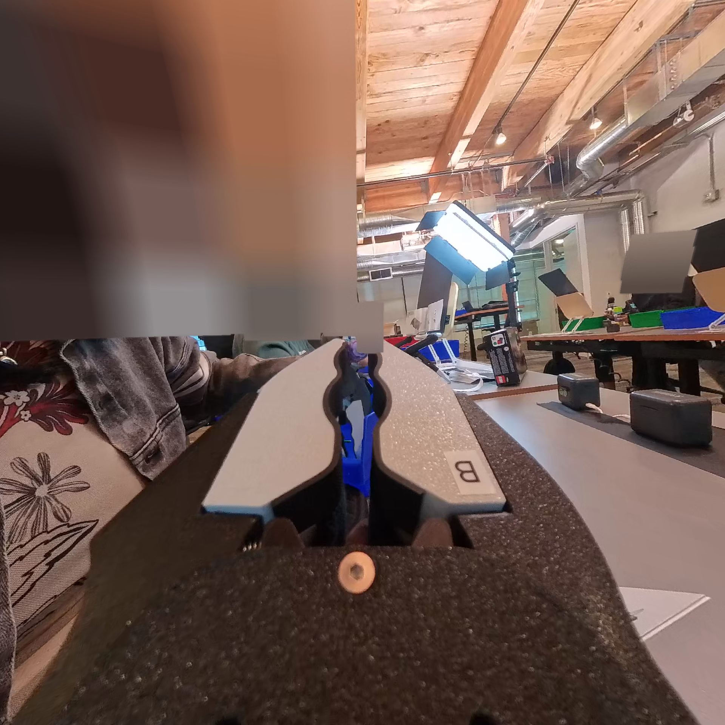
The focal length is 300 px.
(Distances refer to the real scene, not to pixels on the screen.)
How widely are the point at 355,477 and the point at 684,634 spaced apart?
265mm

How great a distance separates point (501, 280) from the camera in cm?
108.4

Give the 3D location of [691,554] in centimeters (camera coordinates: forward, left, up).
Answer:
(22.4, -24.3, -14.2)

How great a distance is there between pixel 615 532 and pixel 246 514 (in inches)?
12.83

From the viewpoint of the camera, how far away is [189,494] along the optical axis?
0.066 metres

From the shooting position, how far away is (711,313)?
63.46 inches

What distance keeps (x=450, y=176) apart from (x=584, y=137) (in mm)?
1746

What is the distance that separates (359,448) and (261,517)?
394mm

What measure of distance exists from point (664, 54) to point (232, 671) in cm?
482.4

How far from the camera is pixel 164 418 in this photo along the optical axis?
343mm

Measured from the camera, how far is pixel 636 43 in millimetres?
2647

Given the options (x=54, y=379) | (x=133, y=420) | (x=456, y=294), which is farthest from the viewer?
(x=456, y=294)

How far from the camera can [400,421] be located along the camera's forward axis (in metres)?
0.085

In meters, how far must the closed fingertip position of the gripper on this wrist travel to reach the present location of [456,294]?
1.191

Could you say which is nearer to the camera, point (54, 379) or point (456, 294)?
point (54, 379)

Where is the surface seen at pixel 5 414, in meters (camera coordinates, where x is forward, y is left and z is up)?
(0.217, 0.255, -0.037)

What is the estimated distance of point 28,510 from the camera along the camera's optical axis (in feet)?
0.673

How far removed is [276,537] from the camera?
0.190ft

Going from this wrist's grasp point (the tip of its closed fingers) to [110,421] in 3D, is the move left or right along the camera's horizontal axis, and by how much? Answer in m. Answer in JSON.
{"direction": "left", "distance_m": 0.231}

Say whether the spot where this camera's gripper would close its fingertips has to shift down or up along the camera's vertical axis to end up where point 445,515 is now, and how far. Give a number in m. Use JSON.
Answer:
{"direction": "down", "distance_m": 0.040}

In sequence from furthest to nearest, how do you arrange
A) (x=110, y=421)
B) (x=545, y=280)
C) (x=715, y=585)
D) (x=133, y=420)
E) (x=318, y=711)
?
(x=545, y=280) → (x=133, y=420) → (x=110, y=421) → (x=715, y=585) → (x=318, y=711)

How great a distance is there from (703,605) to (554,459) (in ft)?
0.716

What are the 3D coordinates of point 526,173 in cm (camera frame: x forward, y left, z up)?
(459.0, -248.2, 284.6)

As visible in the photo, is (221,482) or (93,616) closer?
(93,616)

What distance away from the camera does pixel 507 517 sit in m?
0.062

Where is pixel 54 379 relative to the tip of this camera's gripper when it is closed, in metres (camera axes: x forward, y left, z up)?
(0.110, 0.255, -0.023)
